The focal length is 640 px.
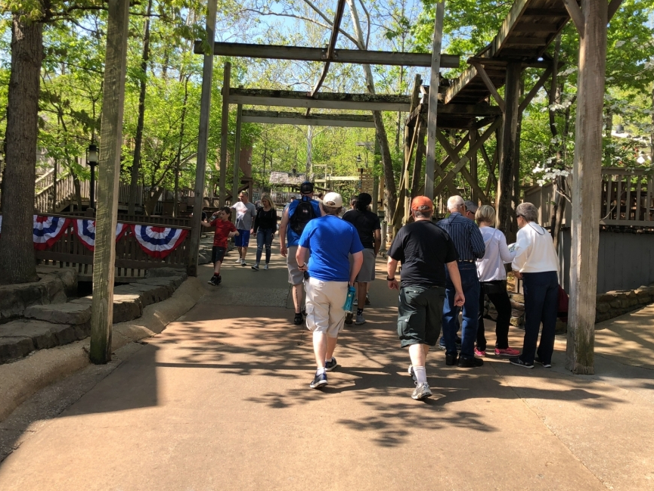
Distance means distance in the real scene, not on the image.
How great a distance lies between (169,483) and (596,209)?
16.2 ft

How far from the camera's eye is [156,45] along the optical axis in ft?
79.4

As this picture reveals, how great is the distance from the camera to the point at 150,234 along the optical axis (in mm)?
12016

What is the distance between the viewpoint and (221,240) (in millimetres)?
12134

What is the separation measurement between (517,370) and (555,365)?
55 centimetres

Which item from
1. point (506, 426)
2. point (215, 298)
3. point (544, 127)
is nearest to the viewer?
point (506, 426)

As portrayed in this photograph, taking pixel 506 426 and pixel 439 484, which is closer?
pixel 439 484

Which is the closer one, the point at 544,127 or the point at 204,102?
the point at 204,102

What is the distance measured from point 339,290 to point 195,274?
6357 mm

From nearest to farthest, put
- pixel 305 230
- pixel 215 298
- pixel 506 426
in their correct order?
pixel 506 426
pixel 305 230
pixel 215 298

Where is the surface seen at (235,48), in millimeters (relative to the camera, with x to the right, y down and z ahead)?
(-1774, -3823, 12294)

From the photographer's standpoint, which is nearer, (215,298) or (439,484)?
(439,484)

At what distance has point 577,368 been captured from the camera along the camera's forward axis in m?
6.63

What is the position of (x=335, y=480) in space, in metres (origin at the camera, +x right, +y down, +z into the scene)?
(0.05, 1.43, 3.90)

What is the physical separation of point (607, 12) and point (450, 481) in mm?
5069

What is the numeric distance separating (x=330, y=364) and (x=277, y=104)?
1157 cm

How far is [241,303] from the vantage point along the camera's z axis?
408 inches

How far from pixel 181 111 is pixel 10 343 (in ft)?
70.1

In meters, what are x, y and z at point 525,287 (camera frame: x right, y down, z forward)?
(2.13, 0.45, 6.88)

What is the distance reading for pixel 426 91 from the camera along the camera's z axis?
529 inches

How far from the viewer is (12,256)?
9271 mm

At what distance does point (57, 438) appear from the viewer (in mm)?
4461

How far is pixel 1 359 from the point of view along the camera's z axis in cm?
551
